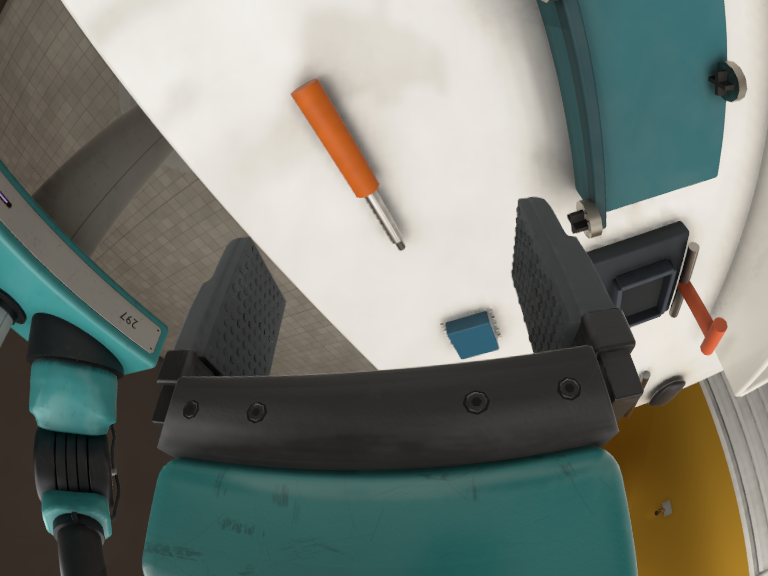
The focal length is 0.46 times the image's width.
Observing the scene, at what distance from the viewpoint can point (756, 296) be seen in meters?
0.246

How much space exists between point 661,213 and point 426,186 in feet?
0.713

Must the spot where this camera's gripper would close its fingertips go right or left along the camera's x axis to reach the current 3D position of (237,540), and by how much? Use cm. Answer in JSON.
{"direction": "left", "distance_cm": 2.7}

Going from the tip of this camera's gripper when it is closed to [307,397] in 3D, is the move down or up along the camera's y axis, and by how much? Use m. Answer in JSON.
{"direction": "down", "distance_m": 0.034}

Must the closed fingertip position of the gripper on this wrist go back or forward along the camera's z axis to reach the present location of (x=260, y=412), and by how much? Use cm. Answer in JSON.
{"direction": "back", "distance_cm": 6.5}

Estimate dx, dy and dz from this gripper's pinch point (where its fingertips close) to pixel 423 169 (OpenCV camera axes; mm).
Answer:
(25, -67, 97)

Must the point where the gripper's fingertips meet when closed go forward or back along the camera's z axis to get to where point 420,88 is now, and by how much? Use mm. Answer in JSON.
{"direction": "forward", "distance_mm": 55}

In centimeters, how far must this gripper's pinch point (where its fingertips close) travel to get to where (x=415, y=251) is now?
15.5

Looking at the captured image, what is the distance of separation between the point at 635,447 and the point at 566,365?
2.215 m

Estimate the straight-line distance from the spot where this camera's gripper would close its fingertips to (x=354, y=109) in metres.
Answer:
0.117

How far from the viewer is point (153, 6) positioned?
131mm

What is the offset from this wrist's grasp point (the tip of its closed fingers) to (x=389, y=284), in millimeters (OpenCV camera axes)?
(4, 9, 181)

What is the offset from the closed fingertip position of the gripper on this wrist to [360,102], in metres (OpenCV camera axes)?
(-0.015, -0.098, 0.062)

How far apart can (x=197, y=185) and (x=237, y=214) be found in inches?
43.10

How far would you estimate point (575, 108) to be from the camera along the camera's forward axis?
6.57 inches

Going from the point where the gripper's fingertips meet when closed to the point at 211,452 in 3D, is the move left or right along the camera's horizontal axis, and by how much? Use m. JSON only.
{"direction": "left", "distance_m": 0.036}

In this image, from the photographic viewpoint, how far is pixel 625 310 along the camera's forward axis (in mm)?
312

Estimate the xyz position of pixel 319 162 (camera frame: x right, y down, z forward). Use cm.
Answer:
(-4.2, -8.3, 22.3)

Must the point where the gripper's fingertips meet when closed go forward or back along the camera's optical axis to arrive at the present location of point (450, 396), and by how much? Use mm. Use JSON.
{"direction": "back", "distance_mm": 69}

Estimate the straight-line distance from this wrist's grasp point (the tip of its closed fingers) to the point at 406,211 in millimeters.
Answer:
131
